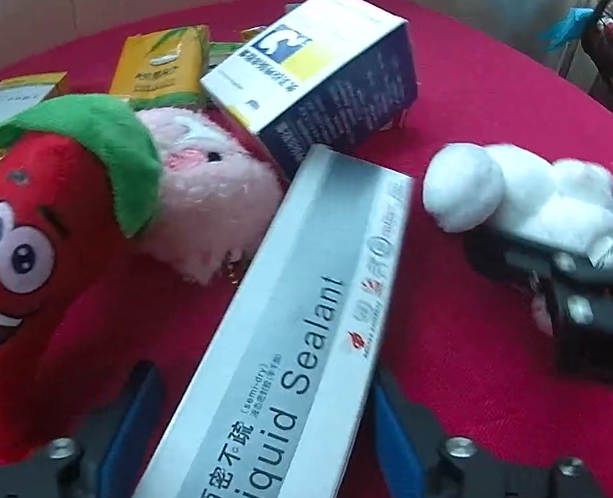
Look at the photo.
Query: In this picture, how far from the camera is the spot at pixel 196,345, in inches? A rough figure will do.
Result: 5
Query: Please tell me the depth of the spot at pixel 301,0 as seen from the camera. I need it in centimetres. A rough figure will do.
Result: 42
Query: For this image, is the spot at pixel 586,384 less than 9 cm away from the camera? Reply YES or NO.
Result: NO
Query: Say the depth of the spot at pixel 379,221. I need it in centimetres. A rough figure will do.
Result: 14
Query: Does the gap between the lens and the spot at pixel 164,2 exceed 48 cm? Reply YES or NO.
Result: NO
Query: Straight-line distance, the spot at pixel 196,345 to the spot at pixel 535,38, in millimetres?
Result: 1645
